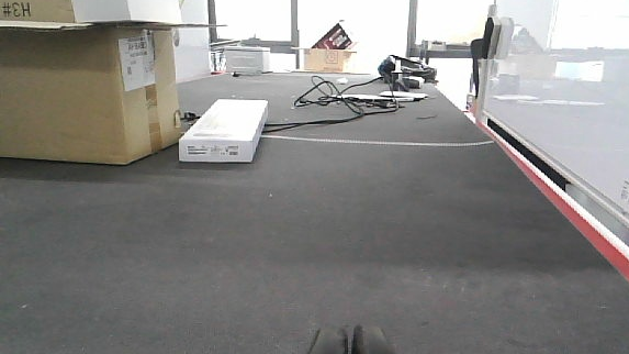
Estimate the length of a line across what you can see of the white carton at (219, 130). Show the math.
True size ≈ 14.6 cm
Endpoints: (189, 130), (261, 130)
Size in pixels = 261 - 189 = 72 px
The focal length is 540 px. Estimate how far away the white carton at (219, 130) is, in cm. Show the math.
Distance = focal length * true size / size in pixels = 540 * 14.6 / 72 = 109.5 cm
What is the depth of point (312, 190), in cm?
89.6
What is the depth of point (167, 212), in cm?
76.8
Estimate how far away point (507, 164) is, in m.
1.097
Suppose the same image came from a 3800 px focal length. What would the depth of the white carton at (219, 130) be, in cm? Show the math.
Distance = focal length * true size / size in pixels = 3800 * 14.6 / 72 = 770.6 cm
